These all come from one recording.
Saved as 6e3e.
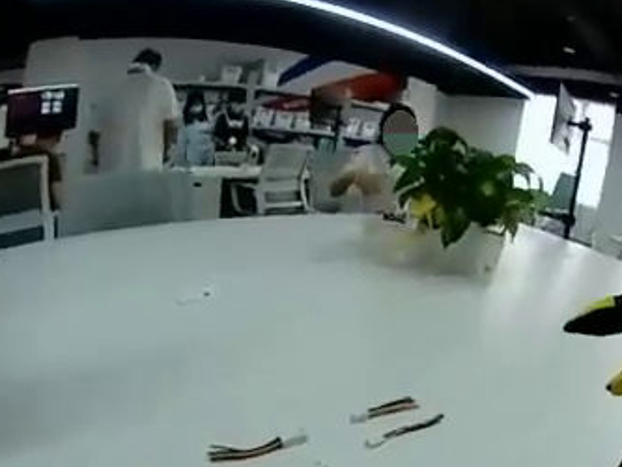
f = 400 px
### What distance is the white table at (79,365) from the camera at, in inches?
15.9 in.

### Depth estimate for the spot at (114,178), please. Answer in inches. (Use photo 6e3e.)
44.9 in.

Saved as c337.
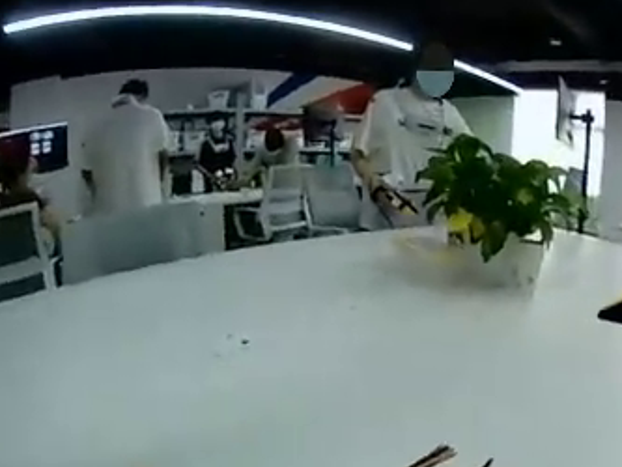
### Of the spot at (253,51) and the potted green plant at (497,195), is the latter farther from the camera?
No.

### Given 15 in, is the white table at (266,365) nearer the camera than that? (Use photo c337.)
No.

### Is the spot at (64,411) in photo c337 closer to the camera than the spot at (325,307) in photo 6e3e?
Yes.

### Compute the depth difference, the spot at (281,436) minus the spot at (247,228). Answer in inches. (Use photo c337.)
-116.1 in.

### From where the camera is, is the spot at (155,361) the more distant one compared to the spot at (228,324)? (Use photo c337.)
No.

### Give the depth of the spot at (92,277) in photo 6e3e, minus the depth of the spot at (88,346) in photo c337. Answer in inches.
5.1 in.

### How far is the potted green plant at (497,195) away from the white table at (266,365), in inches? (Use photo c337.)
22.3 in.

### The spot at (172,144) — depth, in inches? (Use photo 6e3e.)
105.3 in.

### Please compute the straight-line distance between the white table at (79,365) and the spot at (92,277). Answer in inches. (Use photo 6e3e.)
13.1 in.

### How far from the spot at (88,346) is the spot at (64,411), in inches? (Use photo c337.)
7.5 in.

